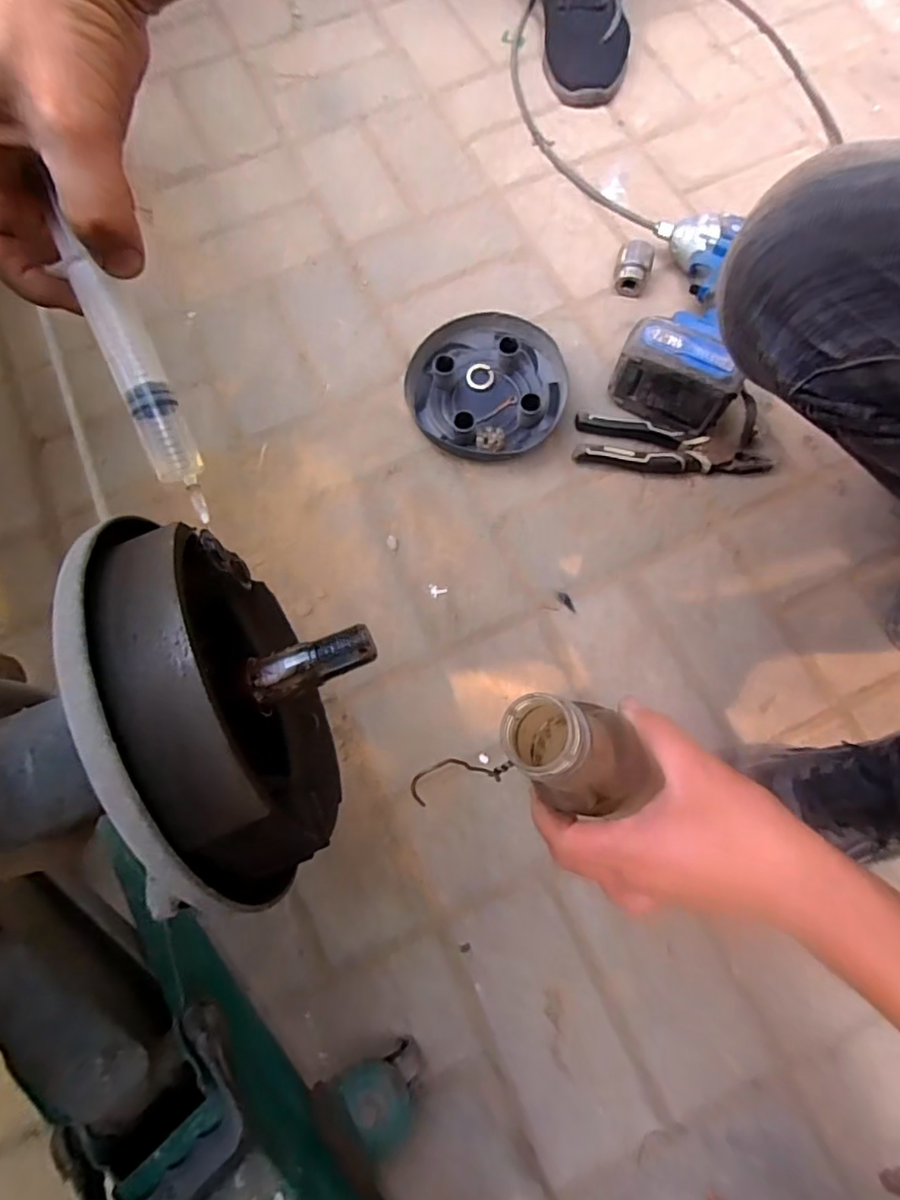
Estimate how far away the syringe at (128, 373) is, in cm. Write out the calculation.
Endpoints: (45, 178), (209, 527)
Physical size ≈ 17.0 cm
Size in pixels = √((209 - 45)² + (527 - 178)²) = 386 px
Focal length ≈ 580 px
Distance from the camera = focal length × physical size / size in pixels = 580 × 17.0 / 386 = 25.5 cm
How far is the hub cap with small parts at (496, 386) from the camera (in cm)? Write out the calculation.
Endpoints: (404, 386), (568, 386)
Physical size ≈ 17.4 cm
Size in pixels = 568 - 404 = 164 px
Distance from the camera = focal length × physical size / size in pixels = 580 × 17.4 / 164 = 61.5 cm
